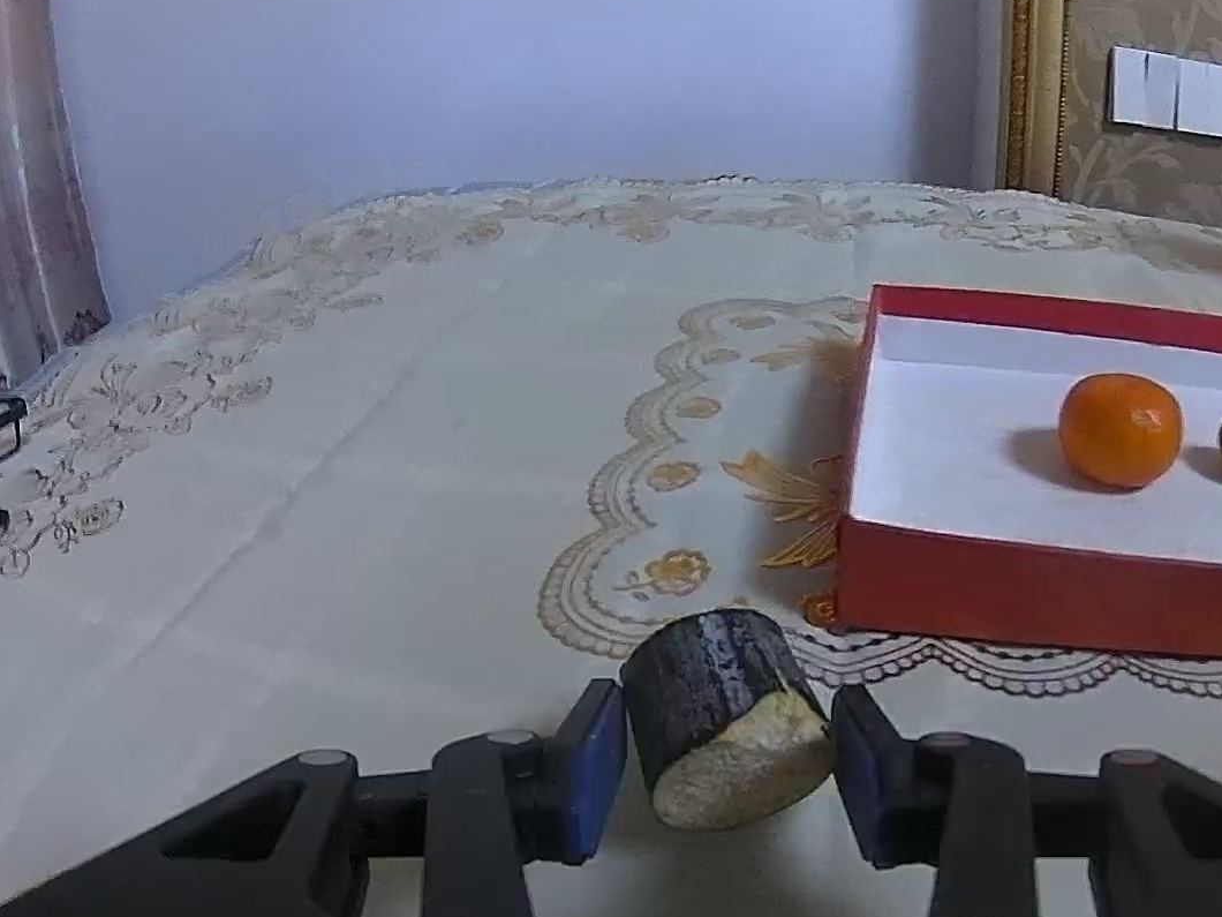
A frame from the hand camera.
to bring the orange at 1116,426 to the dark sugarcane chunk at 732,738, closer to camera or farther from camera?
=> closer
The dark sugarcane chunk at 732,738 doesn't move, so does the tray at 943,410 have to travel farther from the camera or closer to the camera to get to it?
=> closer
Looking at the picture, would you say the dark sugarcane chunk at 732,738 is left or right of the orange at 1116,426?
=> left
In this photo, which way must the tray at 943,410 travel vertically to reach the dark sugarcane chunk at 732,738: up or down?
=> down
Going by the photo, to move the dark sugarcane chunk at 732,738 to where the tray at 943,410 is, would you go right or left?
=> right
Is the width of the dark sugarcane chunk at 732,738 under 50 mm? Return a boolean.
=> true
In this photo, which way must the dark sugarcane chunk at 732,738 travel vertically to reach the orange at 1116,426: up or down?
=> up
